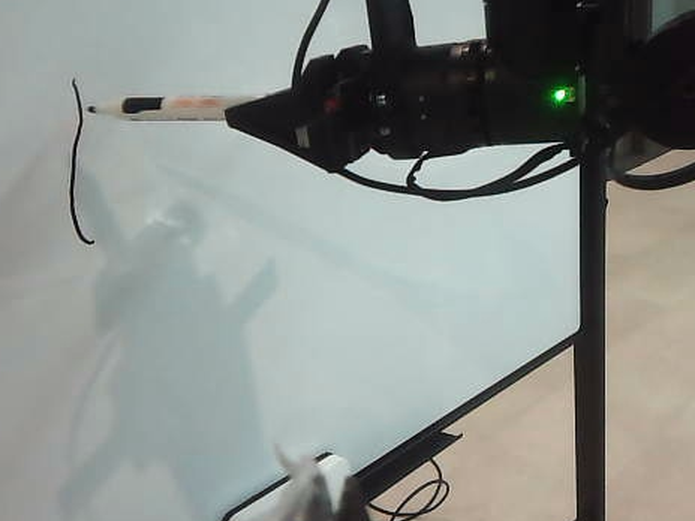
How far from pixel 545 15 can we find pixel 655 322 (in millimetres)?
2133

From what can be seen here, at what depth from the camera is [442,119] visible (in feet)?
1.122

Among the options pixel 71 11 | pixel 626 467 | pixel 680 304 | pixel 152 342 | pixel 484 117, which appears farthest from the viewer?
pixel 680 304

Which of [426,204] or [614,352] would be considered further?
[614,352]

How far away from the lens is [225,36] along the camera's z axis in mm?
522

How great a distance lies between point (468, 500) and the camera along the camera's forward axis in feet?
5.281

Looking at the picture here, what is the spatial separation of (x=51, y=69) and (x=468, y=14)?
0.396m

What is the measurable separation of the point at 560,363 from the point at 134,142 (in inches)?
71.29

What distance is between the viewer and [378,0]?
1.132 feet

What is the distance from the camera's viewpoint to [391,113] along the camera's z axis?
0.346 m

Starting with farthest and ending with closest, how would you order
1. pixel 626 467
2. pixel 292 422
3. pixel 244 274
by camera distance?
pixel 626 467 > pixel 292 422 > pixel 244 274

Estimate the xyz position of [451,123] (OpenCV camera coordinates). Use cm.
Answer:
(5.3, -7.0, 34.2)

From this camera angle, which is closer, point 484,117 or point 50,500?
point 484,117

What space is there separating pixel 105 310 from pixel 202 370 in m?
0.101

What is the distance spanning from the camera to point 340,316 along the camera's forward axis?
66.1 cm

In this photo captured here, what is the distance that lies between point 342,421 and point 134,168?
1.086 ft

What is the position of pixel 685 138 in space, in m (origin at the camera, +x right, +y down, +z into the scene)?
(0.151, -0.055, 0.294)

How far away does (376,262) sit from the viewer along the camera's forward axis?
671 mm

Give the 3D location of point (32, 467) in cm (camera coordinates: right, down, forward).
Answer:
(-22.6, 14.9, 51.7)

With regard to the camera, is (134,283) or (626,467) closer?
(134,283)

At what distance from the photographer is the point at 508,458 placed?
67.42 inches

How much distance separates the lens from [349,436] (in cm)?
70.5

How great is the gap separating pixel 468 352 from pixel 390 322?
0.451ft
